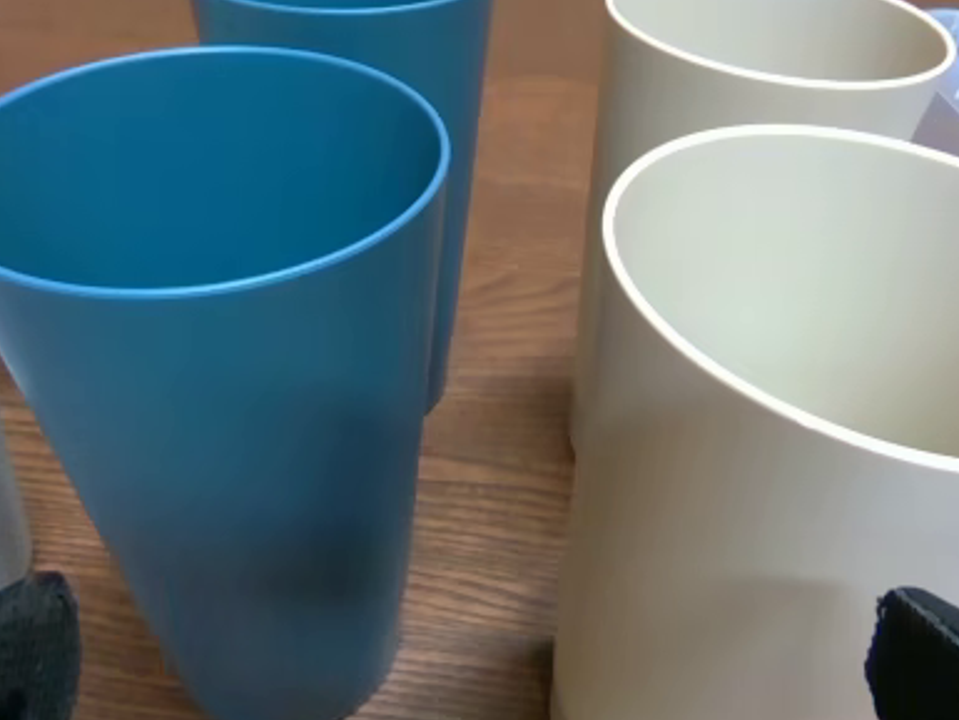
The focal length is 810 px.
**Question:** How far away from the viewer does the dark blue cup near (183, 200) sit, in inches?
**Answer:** Approx. 7.3 in

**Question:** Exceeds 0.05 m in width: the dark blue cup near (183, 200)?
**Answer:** Yes

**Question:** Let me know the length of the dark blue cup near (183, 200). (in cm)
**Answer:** Approx. 13.3 cm

